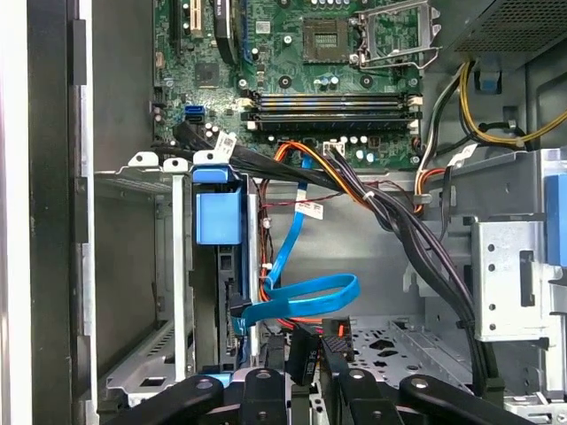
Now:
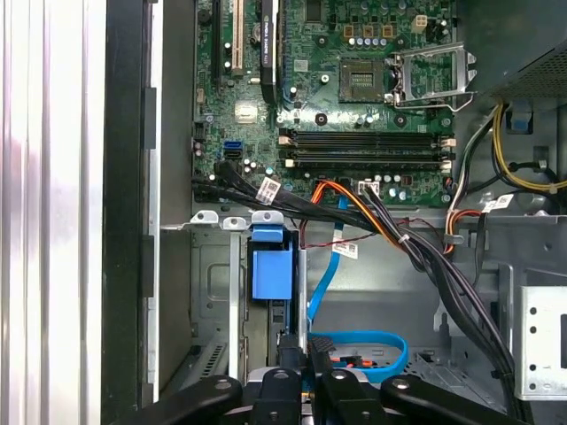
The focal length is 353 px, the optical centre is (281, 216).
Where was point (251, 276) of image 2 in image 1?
[195, 221]
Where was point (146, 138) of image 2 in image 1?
[75, 73]
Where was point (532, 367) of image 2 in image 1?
[492, 307]
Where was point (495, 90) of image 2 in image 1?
[459, 43]
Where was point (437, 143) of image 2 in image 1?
[404, 103]
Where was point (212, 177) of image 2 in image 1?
[172, 143]
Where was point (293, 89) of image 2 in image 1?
[255, 51]
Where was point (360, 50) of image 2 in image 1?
[323, 10]
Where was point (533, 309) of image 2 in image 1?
[491, 246]
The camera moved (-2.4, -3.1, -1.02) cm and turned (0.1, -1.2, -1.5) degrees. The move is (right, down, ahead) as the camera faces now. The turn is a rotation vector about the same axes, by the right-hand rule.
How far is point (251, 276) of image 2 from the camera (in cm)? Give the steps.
In image 1: (195, 221)
Lens distortion: small
Corrected for the turn = (195, 221) rotated by (-0.1, 1.2, 1.5) degrees = (203, 219)
Parallax in y = 219 - 276 = -57 px
Pixels from centre = 219 - 216 = 3 px
Depth = (focal length · move down - pixels from centre · move ahead) / parallax = (353 · (-3.1) - 3 · (-1.02)) / (-57) = (-1094.3 - (-3.06)) / (-57) = -1091.24 / (-57) = 19.1 cm
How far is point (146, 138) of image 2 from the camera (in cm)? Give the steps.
In image 1: (75, 73)
Lens distortion: small
Corrected for the turn = (75, 73) rotated by (-0.1, 1.2, 1.5) degrees = (89, 70)
Parallax in y = 70 - 138 = -68 px
Pixels from centre = 70 - 216 = -146 px
Depth = (focal length · move down - pixels from centre · move ahead) / parallax = (353 · (-3.1) - (-146) · (-1.02)) / (-68) = (-1094.3 - 148.92) / (-68) = -1243.22 / (-68) = 18.3 cm
